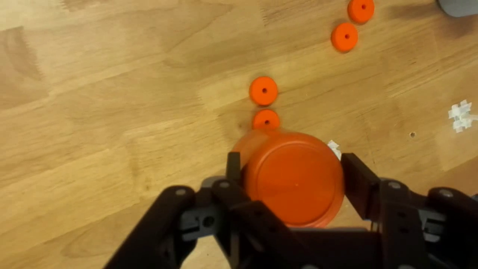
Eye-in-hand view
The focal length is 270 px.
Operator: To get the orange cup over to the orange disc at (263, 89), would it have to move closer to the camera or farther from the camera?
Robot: Farther
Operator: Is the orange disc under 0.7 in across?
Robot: No
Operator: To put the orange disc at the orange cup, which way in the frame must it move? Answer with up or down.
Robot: Down
